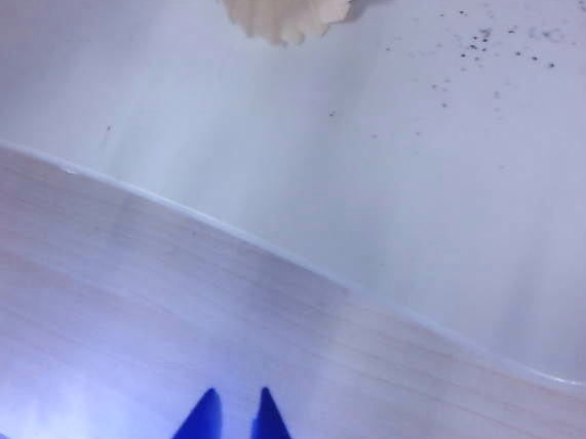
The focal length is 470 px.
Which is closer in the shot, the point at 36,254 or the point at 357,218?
the point at 357,218

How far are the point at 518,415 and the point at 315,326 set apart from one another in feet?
0.321

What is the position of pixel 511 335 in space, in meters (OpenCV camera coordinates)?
(0.076, 0.040, 0.165)

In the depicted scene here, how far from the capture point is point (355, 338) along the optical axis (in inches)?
9.17

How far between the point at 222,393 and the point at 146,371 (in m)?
0.045

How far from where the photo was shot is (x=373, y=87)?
199 millimetres

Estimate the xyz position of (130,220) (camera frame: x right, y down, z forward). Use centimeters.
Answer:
(-9.7, 0.0, 27.9)

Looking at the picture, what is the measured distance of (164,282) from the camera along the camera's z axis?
0.264m

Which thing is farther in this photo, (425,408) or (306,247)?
(425,408)

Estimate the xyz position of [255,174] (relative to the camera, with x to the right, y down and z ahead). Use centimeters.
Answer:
(-1.7, -1.9, 20.2)

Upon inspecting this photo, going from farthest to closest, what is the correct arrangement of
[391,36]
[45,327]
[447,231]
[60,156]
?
1. [45,327]
2. [60,156]
3. [391,36]
4. [447,231]

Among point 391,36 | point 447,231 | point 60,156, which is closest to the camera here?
point 447,231

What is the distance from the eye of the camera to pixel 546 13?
0.618 feet

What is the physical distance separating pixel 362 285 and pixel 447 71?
0.095 meters

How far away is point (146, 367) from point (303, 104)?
0.164 metres

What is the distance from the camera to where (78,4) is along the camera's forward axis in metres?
0.251

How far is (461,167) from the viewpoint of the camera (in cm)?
18.2

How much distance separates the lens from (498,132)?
0.597 feet

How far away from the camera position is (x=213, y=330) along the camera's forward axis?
251mm

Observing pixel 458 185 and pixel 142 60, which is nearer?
pixel 458 185

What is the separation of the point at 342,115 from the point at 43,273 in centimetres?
20.7

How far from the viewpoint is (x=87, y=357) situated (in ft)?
0.867
